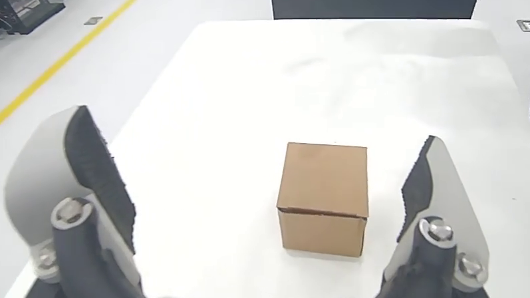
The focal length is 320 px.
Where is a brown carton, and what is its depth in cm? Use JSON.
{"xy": [322, 203], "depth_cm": 28.5}
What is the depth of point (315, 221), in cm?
29.0
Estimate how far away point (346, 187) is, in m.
0.29
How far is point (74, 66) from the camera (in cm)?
203.1
